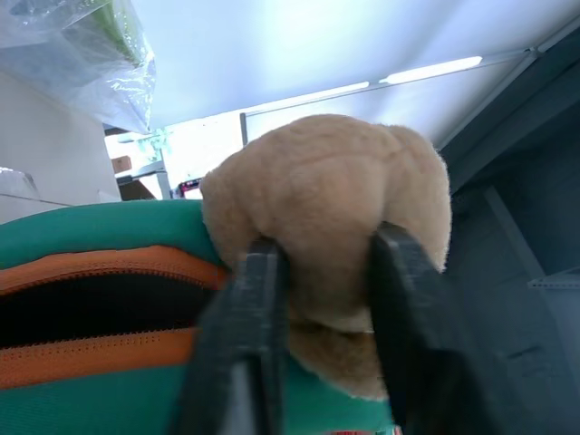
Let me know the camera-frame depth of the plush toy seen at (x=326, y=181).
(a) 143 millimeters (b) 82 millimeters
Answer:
b
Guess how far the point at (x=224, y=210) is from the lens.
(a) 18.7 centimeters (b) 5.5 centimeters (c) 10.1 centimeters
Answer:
c
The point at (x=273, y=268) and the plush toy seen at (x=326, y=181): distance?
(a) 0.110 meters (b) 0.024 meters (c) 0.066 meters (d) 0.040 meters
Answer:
b
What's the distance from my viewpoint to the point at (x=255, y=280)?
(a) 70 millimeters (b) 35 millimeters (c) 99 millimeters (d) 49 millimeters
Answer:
a
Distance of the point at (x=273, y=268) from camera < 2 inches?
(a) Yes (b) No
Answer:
b
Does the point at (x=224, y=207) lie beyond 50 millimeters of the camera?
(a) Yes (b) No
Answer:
a
